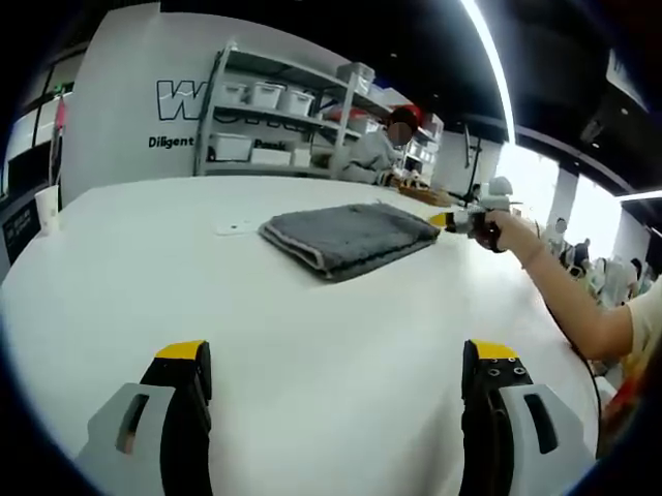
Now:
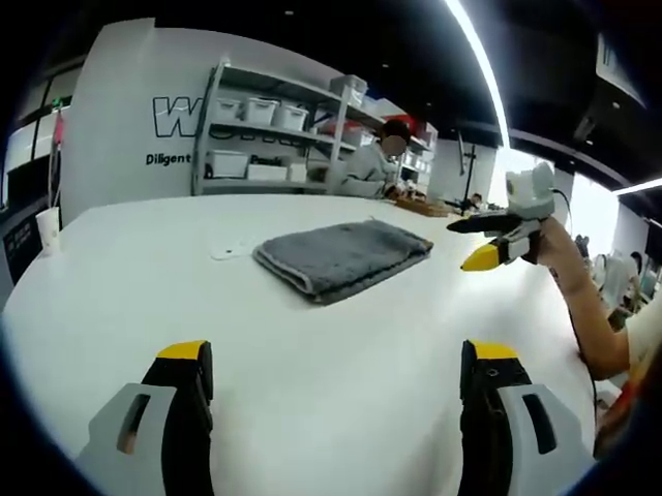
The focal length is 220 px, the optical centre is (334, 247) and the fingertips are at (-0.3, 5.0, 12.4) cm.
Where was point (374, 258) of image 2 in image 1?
[384, 239]
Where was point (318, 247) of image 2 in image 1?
[327, 225]
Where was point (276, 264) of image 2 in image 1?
[285, 239]
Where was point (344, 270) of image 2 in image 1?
[356, 247]
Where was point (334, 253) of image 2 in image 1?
[344, 232]
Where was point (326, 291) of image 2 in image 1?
[336, 268]
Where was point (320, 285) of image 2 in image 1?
[331, 262]
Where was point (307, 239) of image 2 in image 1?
[316, 217]
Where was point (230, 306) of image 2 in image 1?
[234, 282]
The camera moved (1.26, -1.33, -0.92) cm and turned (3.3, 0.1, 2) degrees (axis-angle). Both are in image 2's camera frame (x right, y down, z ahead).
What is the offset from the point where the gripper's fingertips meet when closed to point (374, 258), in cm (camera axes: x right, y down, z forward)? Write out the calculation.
In image 1: (384, 239)
Lens distortion: small
Without the rotation = (384, 239) rotated by (-3.3, -0.1, -2) degrees = (383, 250)
Parallax in x = 383 - 374 = 9 px, too small to triangulate
Depth by eye ~ 32.2 cm
Right of the camera ~ 6.0 cm
Down from the camera ~ 1.7 cm
Offset = (right, down, depth) - fingertips = (6.0, 1.7, 32.2) - (-0.3, 5.0, 12.4) = (6.3, -3.3, 19.8) cm
Between the fingers? no
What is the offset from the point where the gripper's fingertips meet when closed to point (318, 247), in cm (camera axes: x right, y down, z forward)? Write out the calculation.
In image 1: (327, 225)
Lens distortion: small
Without the rotation = (327, 225) rotated by (-3.3, -0.1, -2) degrees = (326, 238)
Parallax in y = 238 - 247 = -9 px, too small to triangulate
Depth by eye ~ 33.1 cm
Right of the camera = (x - centre x) * depth / focal length = (318 - 334) * 33.1 / 220 = -2.4 cm
Down from the camera = (y - centre y) * depth / focal length = (247 - 247) * 33.1 / 220 = 0.0 cm
Offset = (right, down, depth) - fingertips = (-2.4, 0.0, 33.1) - (-0.3, 5.0, 12.4) = (-2.1, -5.0, 20.7) cm
Between the fingers? no
